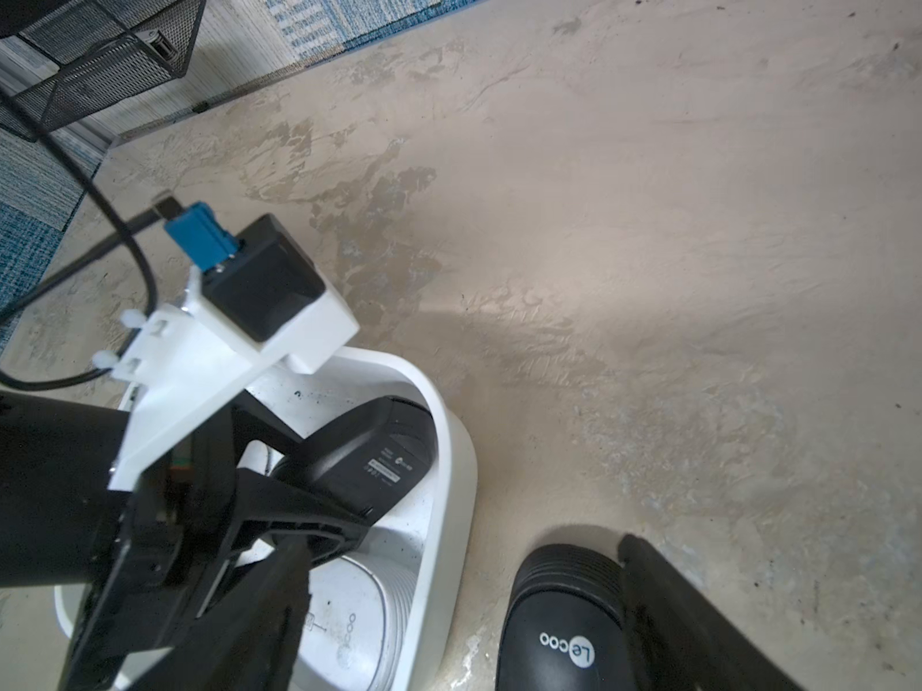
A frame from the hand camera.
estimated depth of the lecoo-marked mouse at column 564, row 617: 15.4 cm.
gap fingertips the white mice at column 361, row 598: 12.2 cm.
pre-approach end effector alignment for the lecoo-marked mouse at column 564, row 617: Right 3.9 cm; down 7.2 cm.
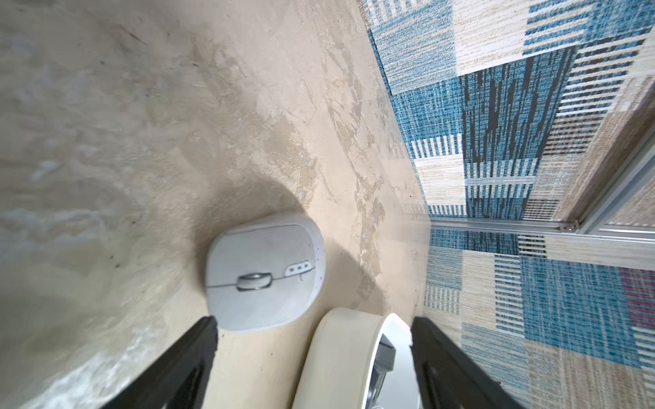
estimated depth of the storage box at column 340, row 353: 18.4 cm.
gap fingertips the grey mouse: 4.3 cm.
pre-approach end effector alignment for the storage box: Right 1.9 cm; down 9.9 cm.
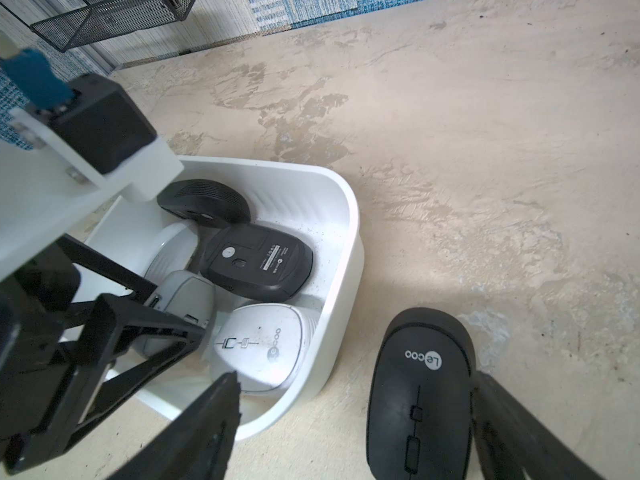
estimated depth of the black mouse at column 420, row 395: 15.0 cm.
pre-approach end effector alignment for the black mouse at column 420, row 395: Right 3.6 cm; down 5.2 cm.
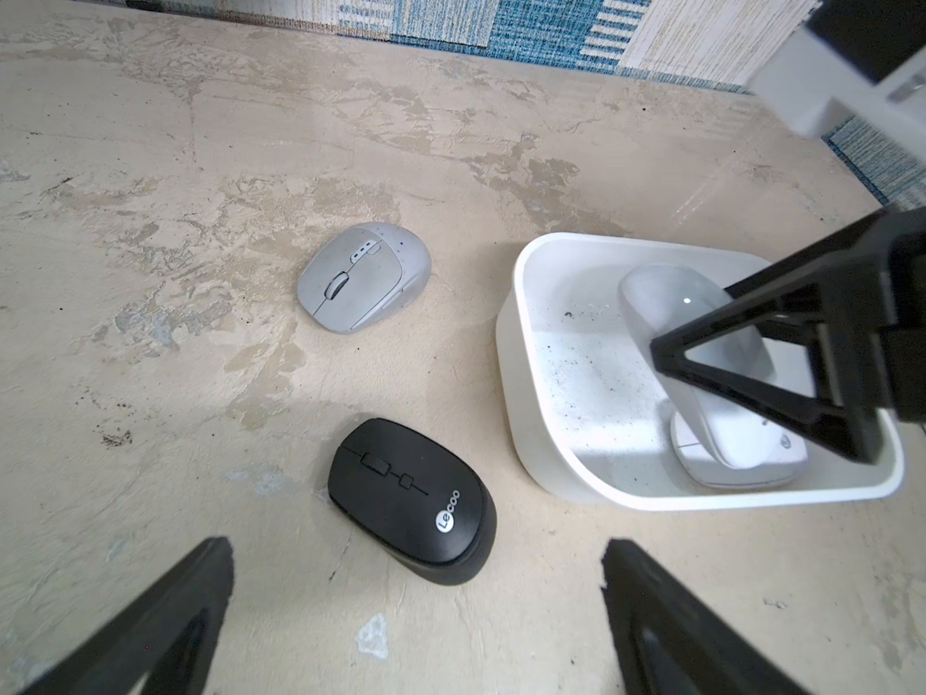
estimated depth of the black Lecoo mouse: 19.7 cm.
